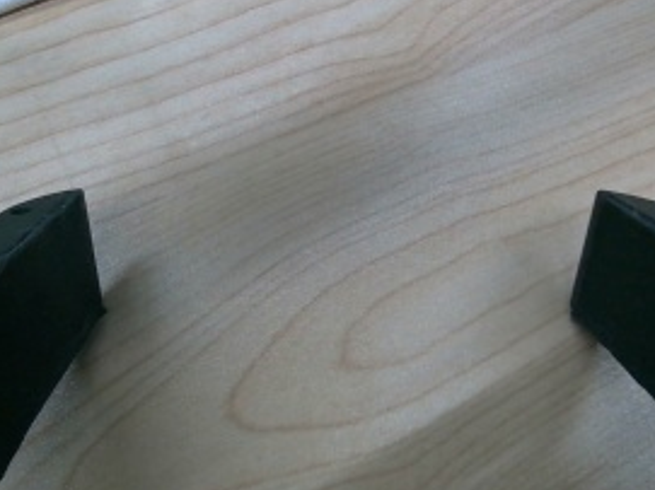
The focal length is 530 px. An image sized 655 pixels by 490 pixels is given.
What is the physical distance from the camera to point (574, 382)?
0.096 metres

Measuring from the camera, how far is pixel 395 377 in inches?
3.71

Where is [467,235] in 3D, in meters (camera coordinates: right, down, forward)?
(0.028, -0.002, 0.105)

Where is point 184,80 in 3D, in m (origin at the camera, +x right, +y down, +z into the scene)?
(-0.032, -0.036, 0.114)

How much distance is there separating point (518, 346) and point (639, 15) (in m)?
0.091

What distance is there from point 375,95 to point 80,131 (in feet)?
0.210

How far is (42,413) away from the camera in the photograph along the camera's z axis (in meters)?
0.088

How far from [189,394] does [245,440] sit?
0.012 metres

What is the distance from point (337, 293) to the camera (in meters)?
0.099

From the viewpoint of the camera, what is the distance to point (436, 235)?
0.105 metres

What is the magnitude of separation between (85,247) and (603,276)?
82 mm

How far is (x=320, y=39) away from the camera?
12.0cm

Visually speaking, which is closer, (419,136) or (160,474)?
(160,474)

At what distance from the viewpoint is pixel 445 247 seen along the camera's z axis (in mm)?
104

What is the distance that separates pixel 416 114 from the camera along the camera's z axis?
0.115 meters

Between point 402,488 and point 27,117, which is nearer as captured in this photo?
point 402,488

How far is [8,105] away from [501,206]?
10.7cm

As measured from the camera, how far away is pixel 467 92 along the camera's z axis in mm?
117

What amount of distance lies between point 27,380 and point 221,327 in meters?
0.034

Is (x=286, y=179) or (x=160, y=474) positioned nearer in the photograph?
(x=160, y=474)

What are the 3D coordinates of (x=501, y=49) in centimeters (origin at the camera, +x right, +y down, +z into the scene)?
(4.0, -4.6, 12.2)
